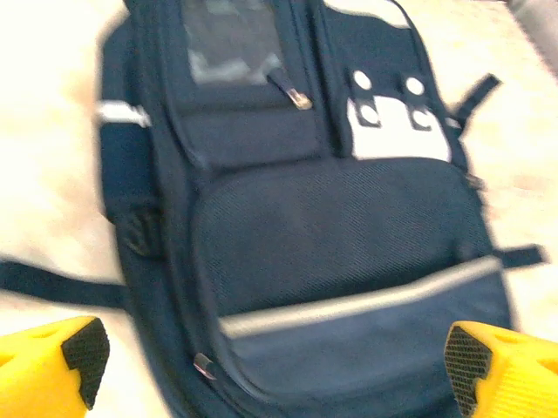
[request] Tell which is farther away: the spot at (284, 149) or the spot at (486, 347).
[reply] The spot at (284, 149)
[request] Work out how far the spot at (262, 140) is from the camera's viewpoint. Roughly is fine. Say it as you would aloud.
[reply] Two hundred sixty millimetres
[request] Is distance camera to the spot at (315, 117) smaller than 590 millimetres?
[reply] Yep
[request] Looking at this photo, what's the depth of the spot at (330, 57)? Roughly is fine. Say it as you would aloud.
[reply] Two hundred ninety-seven millimetres
